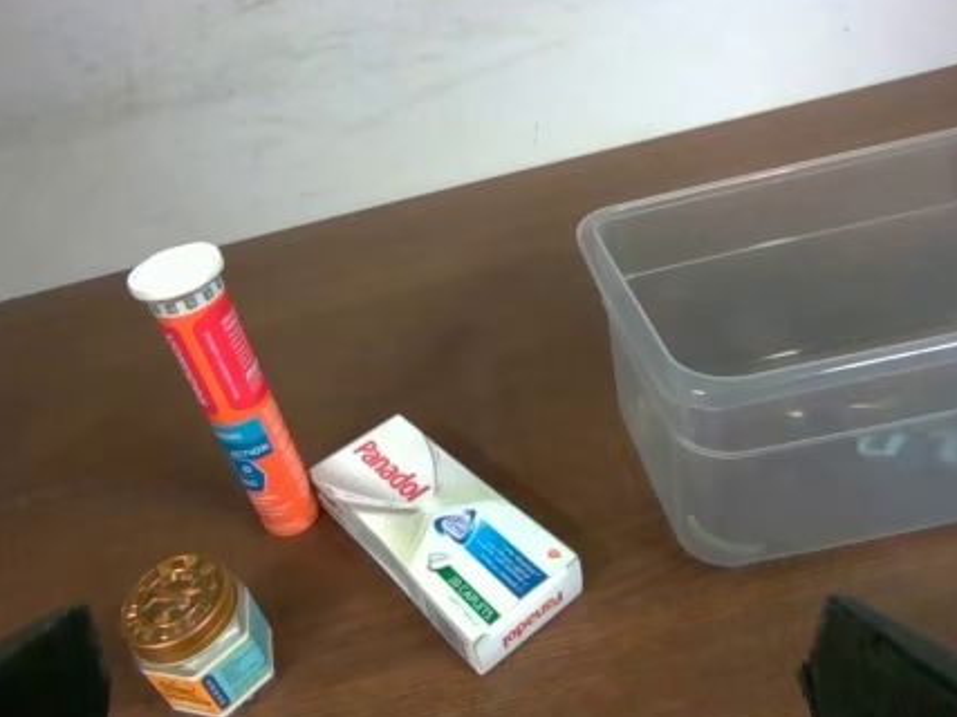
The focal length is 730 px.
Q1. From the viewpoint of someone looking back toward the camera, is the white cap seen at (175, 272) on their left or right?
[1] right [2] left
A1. 1

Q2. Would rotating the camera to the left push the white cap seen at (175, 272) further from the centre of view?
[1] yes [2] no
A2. 2

